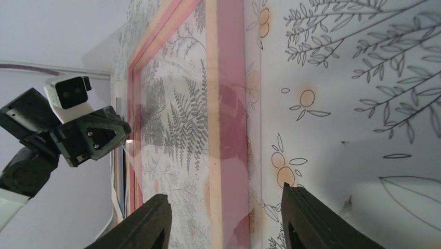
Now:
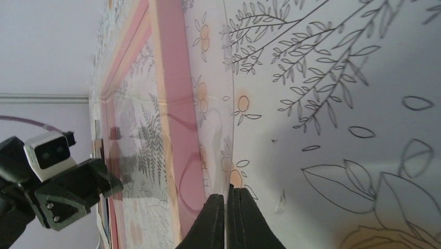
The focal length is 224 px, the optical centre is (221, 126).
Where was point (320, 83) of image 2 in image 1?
[423, 85]
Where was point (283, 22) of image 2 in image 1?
[377, 11]
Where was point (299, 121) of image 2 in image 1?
[384, 125]
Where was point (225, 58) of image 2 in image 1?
[289, 47]
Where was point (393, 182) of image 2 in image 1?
out of view
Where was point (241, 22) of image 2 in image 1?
[315, 8]
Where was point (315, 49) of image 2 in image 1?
[422, 45]
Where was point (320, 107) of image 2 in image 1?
[418, 112]
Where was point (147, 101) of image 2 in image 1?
[181, 84]
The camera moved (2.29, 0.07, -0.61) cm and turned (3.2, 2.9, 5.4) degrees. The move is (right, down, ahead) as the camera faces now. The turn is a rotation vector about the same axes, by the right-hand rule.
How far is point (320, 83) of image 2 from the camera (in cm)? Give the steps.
Match in image 1: (423, 85)
Lens distortion: small
Corrected for the turn = (423, 85) rotated by (-3.2, -2.9, -5.4) degrees = (398, 82)
Parallax in x = 398 - 320 = 78 px
Pixels from centre = 398 - 221 = 177 px
Depth = (focal length * move right - pixels from centre * move ahead) / parallax = (224 * 2.29 - 177 * (-0.61)) / 78 = (512.96 - (-107.97)) / 78 = 620.93 / 78 = 8.0 cm
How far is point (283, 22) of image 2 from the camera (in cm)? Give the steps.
Match in image 1: (377, 11)
Lens distortion: small
Corrected for the turn = (377, 11) rotated by (-3.2, -2.9, -5.4) degrees = (347, 17)
Parallax in x = 347 - 283 = 64 px
Pixels from centre = 347 - 221 = 126 px
Depth = (focal length * move right - pixels from centre * move ahead) / parallax = (224 * 2.29 - 126 * (-0.61)) / 64 = (512.96 - (-76.86)) / 64 = 589.82 / 64 = 9.2 cm
